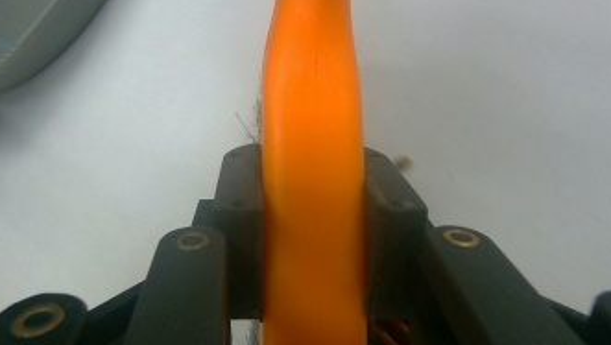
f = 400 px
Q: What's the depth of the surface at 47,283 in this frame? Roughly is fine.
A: Around 18cm.
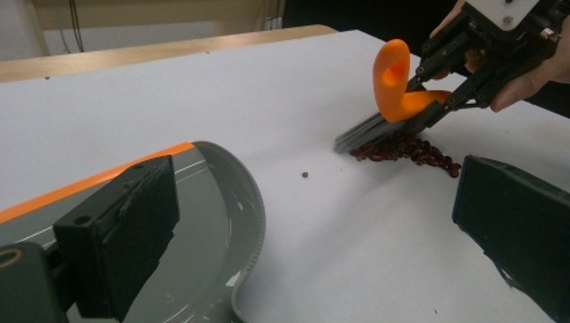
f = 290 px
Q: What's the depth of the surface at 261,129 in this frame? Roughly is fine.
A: Around 31cm.
